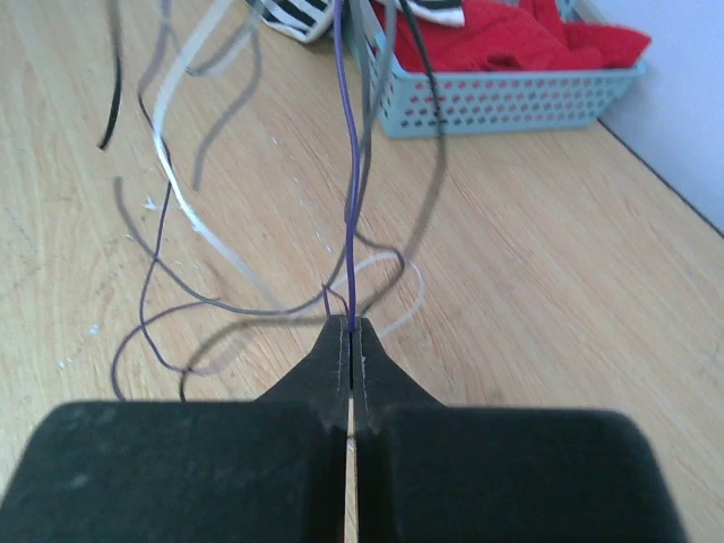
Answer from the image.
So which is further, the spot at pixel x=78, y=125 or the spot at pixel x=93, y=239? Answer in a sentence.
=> Of the spot at pixel x=78, y=125 and the spot at pixel x=93, y=239, the one with the larger depth is the spot at pixel x=78, y=125.
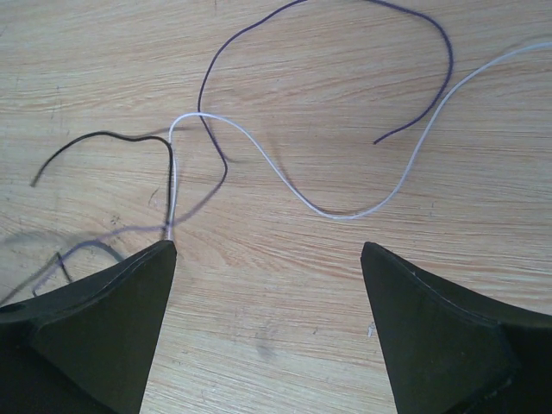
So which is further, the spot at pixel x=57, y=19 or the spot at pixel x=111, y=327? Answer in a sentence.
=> Of the spot at pixel x=57, y=19 and the spot at pixel x=111, y=327, the one with the larger depth is the spot at pixel x=57, y=19.
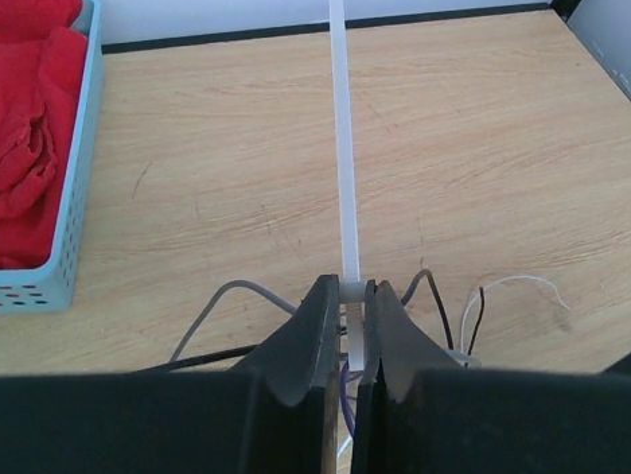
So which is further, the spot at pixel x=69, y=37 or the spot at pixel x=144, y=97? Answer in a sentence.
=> Of the spot at pixel x=69, y=37 and the spot at pixel x=144, y=97, the one with the larger depth is the spot at pixel x=144, y=97.
